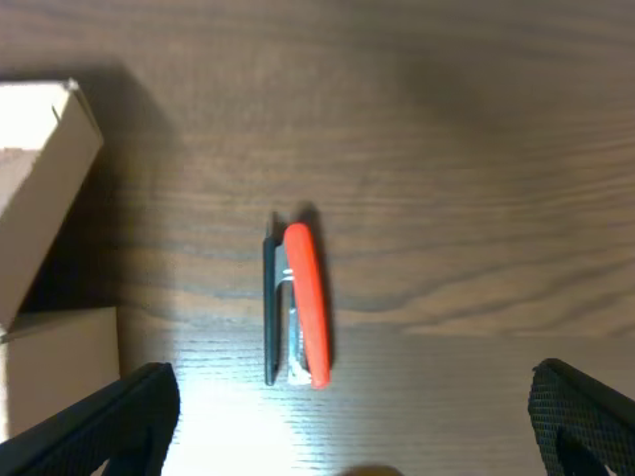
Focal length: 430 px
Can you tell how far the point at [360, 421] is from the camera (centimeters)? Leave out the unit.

28.5

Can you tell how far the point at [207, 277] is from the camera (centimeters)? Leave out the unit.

29.0

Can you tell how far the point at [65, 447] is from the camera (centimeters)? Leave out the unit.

6.4

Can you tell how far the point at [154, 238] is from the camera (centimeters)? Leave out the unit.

29.1

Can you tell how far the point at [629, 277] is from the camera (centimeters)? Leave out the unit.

27.9

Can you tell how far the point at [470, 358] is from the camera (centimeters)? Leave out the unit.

28.2

